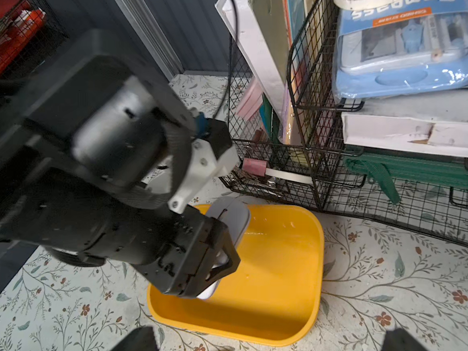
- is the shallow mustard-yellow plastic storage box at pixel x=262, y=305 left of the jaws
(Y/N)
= Y
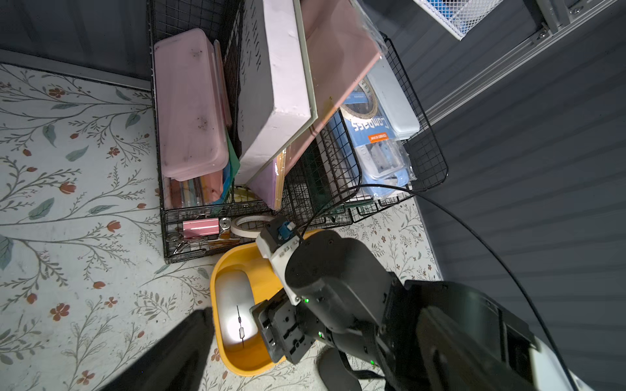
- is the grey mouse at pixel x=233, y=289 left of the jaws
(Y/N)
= Y
